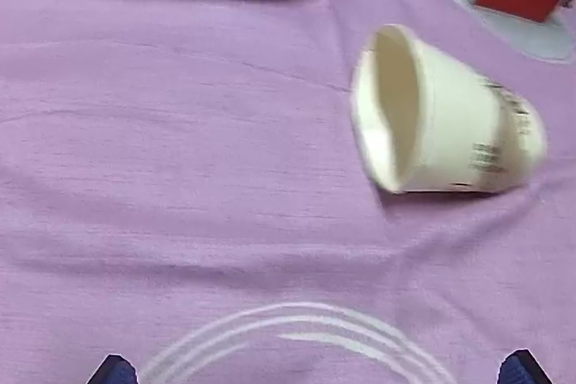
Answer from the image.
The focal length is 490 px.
### Would someone who claims the purple cloth at (80,162) lies left of the image centre be mistaken?
[a] yes
[b] no
b

### Is the purple cloth at (80,162) neither right of the centre nor in the exact middle of the photo?
[a] yes
[b] no
a

